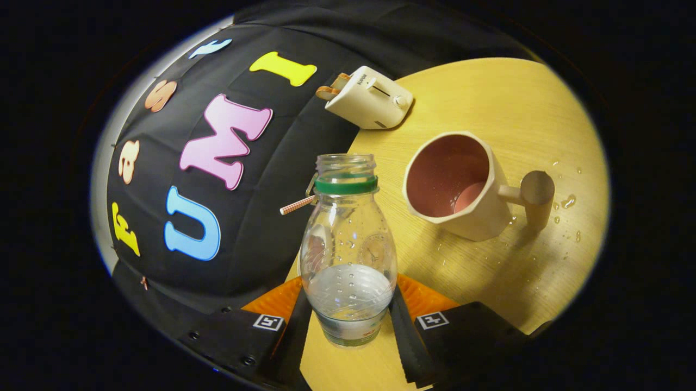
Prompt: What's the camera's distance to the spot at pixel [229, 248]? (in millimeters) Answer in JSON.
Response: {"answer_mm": 582}

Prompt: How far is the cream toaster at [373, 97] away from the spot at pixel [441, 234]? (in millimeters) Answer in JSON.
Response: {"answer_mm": 333}

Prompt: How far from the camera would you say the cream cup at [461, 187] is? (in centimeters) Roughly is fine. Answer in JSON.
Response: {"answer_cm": 18}

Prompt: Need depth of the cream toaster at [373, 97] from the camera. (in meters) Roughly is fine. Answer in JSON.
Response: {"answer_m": 0.32}

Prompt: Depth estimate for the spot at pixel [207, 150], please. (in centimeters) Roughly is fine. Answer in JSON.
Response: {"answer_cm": 48}

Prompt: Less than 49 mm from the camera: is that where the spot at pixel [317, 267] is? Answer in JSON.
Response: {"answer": false}

